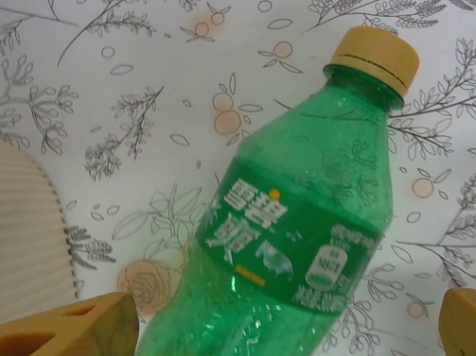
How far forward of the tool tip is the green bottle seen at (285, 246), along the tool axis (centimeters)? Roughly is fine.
Around 2 centimeters

